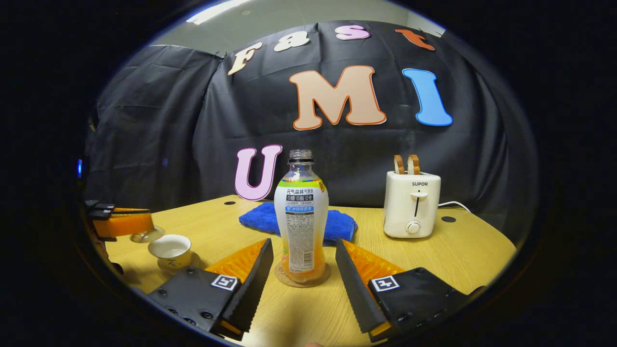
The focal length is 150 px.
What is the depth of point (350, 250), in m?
0.120
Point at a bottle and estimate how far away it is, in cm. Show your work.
Position in the image: (301, 193)
Opposite edges: (276, 216), (327, 216)
Apparent size = 327 - 276 = 51 px
True size ≈ 5.6 cm
Depth = focal length × true size / apparent size = 150 × 5.6 / 51 = 16.5 cm
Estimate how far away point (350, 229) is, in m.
0.328
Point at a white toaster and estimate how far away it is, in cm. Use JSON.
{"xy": [412, 189], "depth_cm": 27.5}
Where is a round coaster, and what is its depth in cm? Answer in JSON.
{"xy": [281, 276], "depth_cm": 20.1}
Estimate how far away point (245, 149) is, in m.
0.827
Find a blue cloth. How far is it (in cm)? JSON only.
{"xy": [258, 218], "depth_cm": 41.8}
